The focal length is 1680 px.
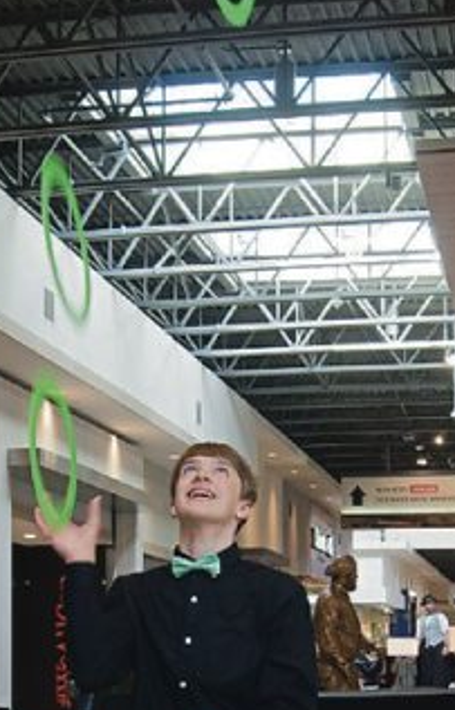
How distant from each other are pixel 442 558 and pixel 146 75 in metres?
46.1

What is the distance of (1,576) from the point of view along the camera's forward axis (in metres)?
18.0

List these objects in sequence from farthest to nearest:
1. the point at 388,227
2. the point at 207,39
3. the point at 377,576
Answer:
the point at 377,576
the point at 388,227
the point at 207,39

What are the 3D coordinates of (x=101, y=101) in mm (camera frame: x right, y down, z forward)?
(-1281, -2573, 17336)

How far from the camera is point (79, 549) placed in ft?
11.4

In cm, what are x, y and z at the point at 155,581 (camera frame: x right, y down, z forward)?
(-15, 48, 353)

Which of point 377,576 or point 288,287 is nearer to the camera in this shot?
point 288,287

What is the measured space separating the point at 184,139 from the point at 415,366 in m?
11.2

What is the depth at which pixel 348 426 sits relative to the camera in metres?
38.0

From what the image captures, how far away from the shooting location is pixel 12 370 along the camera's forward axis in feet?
60.3

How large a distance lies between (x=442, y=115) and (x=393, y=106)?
2614 millimetres

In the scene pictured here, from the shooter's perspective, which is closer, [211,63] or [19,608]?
[211,63]

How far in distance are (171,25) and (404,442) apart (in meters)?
26.8

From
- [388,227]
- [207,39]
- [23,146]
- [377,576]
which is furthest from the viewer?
[377,576]

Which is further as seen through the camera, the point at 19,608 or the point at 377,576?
the point at 377,576

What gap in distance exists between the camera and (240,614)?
136 inches

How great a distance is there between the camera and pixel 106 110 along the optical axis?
1681cm

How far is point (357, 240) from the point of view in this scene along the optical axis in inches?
959

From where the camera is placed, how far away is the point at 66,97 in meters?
17.5

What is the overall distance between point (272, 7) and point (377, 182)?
26.4ft

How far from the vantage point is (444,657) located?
25.2 m

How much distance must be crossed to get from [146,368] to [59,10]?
886cm

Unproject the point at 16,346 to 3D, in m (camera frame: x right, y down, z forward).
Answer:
(-2.12, -0.09, 16.96)
